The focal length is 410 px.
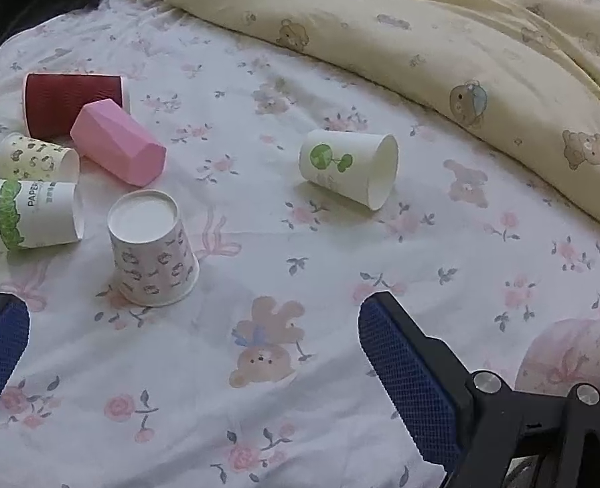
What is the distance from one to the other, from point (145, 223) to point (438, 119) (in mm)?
371

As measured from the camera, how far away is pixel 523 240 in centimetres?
35.8

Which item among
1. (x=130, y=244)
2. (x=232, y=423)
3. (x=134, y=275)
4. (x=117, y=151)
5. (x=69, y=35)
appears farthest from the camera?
(x=69, y=35)

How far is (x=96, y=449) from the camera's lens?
215mm

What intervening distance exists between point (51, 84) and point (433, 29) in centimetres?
51.8

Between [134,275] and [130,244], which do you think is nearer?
[130,244]

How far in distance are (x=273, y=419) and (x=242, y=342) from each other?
6.5 centimetres

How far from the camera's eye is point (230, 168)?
16.29 inches

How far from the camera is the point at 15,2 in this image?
2.056 feet

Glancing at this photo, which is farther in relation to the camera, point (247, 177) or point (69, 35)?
point (69, 35)

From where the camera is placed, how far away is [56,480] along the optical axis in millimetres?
190

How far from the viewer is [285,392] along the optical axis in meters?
0.26

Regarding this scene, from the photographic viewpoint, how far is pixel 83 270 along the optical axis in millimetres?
312

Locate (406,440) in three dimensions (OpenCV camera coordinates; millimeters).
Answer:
(75, 126, 241)

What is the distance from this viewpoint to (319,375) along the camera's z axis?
26.9 cm

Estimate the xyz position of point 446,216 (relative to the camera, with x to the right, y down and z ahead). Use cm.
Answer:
(14.2, -2.1, 37.8)

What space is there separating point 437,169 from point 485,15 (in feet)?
1.24

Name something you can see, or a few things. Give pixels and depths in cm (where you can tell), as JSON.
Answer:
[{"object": "patterned white paper cup", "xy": [151, 248], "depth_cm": 26.7}, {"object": "cream duvet", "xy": [444, 23], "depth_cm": 54.5}, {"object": "floral white bed sheet", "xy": [143, 439], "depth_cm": 22.8}, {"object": "dark red ribbed paper cup", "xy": [69, 104], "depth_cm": 38.6}, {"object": "green band", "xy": [9, 215]}, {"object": "pink faceted cup", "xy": [120, 144], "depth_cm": 35.5}]
